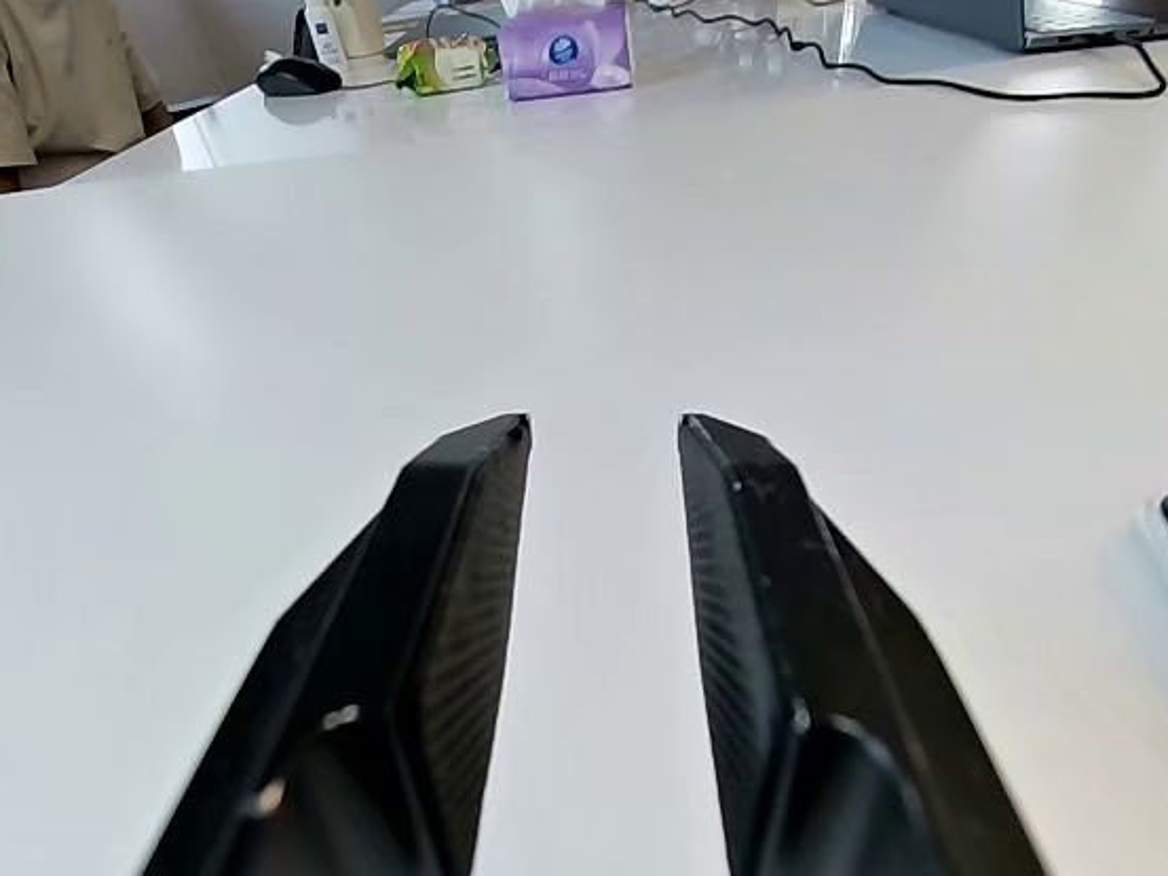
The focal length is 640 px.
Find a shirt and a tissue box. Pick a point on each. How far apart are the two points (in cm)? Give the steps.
Shirt: pixel (49, 89), depth ≈ 83.8 cm
Tissue box: pixel (556, 51), depth ≈ 58.8 cm
Gap across the image ≈ 70.6 cm
Depth gap = 83.8 − 58.8 = 25.0 cm
Straight-line distance = √(gap across the image² + depth gap²) = √(70.6² + 25.0²) = 74.9 cm
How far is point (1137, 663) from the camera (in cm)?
13.7
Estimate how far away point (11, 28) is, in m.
0.803
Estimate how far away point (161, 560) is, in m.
0.196
